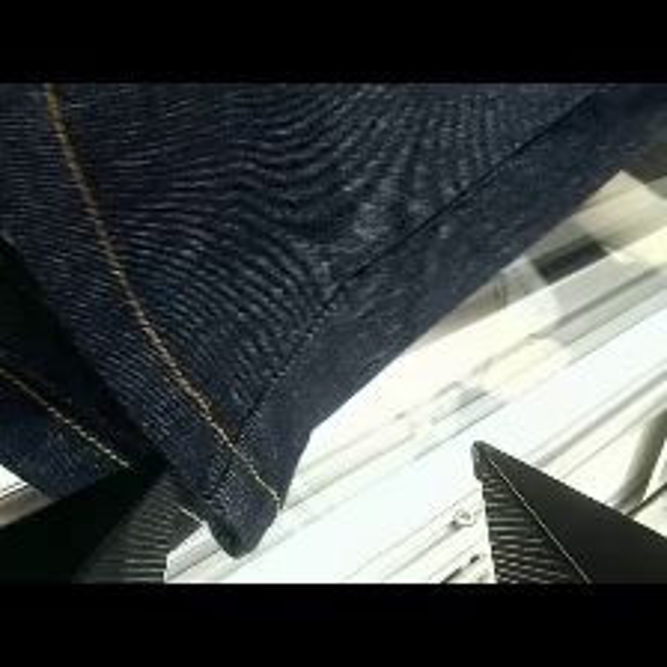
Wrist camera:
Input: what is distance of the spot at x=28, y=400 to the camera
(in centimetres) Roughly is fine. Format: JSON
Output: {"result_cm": 18}
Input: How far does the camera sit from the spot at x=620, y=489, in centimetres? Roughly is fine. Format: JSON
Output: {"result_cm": 51}
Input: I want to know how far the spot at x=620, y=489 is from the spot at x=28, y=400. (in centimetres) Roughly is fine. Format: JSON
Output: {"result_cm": 45}
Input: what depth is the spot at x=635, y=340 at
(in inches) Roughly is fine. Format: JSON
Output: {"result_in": 16}
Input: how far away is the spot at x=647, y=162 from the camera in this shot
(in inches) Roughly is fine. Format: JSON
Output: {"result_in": 12}
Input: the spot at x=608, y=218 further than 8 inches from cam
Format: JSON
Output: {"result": true}
